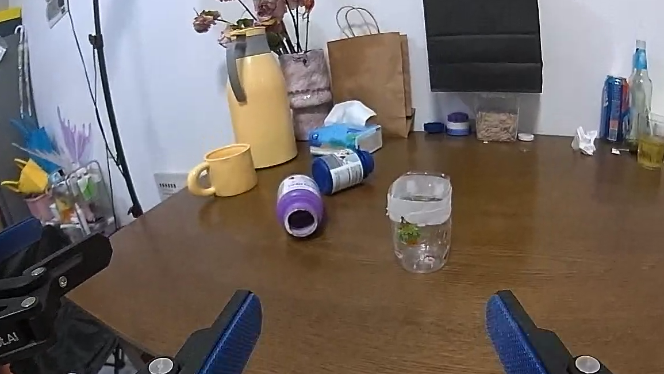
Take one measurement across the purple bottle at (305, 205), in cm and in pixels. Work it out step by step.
Actual size ≈ 6.2 cm
Opposite edges: (276, 205), (323, 205)
Size in the image = 323 − 276 = 47 px
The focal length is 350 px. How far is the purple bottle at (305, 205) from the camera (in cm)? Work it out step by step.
Distance from the camera = focal length × actual size ÷ size in the image = 350 × 6.2 ÷ 47 = 46.2 cm
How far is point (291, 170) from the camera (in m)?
0.725
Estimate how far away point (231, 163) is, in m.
0.605
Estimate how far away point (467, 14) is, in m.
0.661
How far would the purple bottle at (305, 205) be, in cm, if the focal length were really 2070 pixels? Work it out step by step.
Distance from the camera = focal length × actual size ÷ size in the image = 2070 × 6.2 ÷ 47 = 273.1 cm
